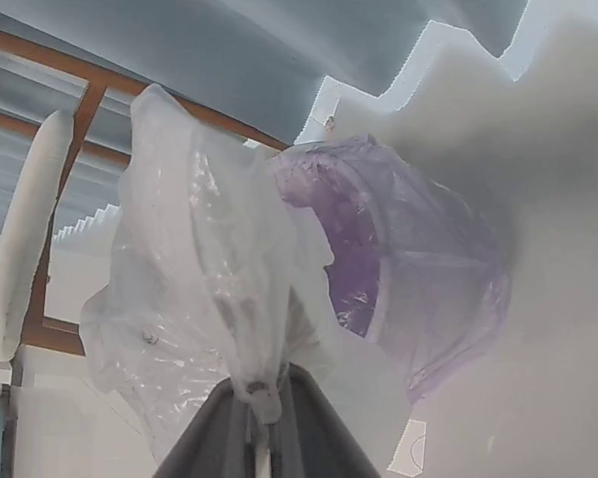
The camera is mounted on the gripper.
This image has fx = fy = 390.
- How far does pixel x=471, y=86 lie from the point of view of this shot?
- about 47.9 centimetres
- For this image, determine the depth of pixel x=545, y=345.
- about 36.9 centimetres
- how much deeper in the frame is pixel x=52, y=344 than pixel x=563, y=403
- about 9.4 centimetres
- Estimate how far from the lens pixel x=334, y=89 is.
- about 68.4 centimetres
- Is pixel x=577, y=153 at a shallower depth than pixel x=365, y=77? Write 1 for yes and 0 for no.
- 1
- Distance from pixel x=577, y=153 to pixel x=563, y=403?
- about 25.9 centimetres
